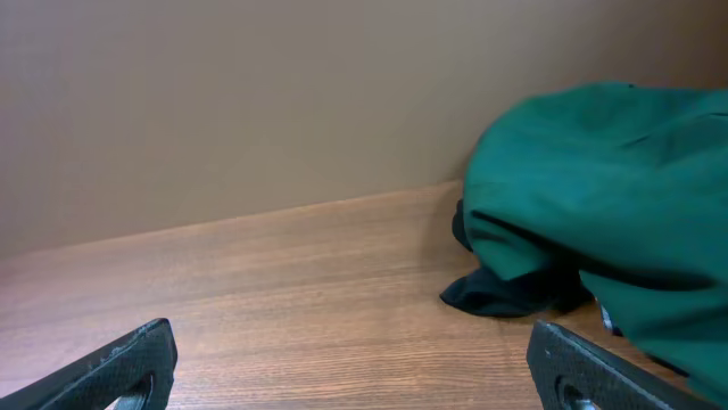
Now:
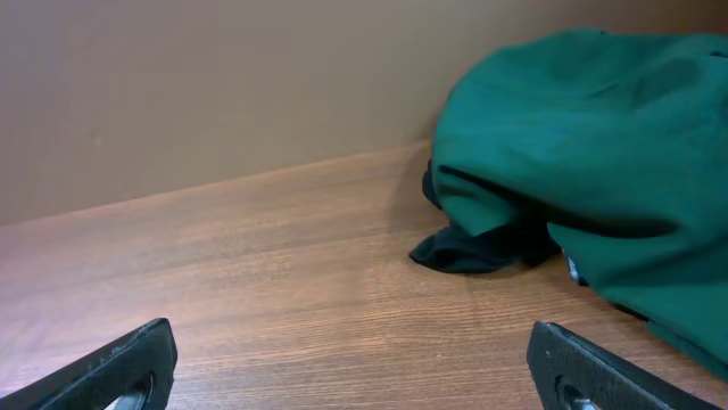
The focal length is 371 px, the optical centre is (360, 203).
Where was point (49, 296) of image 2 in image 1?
[94, 319]
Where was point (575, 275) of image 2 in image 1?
[608, 324]
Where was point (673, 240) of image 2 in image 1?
[712, 295]
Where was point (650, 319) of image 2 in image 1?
[689, 375]
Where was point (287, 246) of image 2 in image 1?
[319, 281]
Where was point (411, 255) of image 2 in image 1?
[441, 296]
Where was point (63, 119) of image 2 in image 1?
[118, 152]
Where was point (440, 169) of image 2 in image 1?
[472, 214]
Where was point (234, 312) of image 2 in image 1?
[268, 344]
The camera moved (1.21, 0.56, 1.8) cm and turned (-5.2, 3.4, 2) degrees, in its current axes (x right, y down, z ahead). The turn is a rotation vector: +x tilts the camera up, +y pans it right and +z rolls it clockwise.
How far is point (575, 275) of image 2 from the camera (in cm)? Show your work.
Match in image 1: (608, 324)
Lens distortion: small
Without the rotation = (608, 324) rotated by (5.2, -3.4, -2) degrees = (575, 276)
Disparity in y = 276 - 275 = 1 px, too small to triangulate
Estimated depth ≈ 29.5 cm
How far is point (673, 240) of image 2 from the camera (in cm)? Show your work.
Match in image 1: (712, 295)
Lens distortion: small
Without the rotation = (712, 295) rotated by (5.2, -3.4, -2) degrees = (669, 245)
Disparity in y = 245 - 240 = 5 px, too small to triangulate
Estimated depth ≈ 23.8 cm
